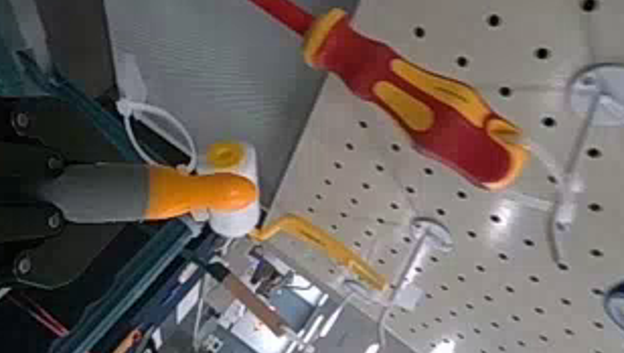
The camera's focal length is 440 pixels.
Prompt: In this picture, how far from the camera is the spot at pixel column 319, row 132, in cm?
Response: Roughly 35.8 cm.

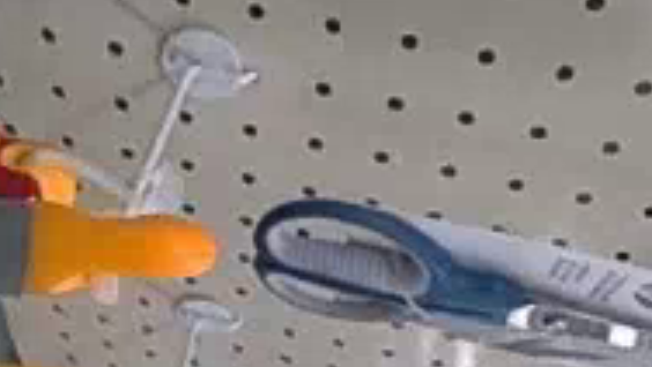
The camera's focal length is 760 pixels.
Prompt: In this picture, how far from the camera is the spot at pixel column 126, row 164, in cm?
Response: Roughly 35.5 cm.

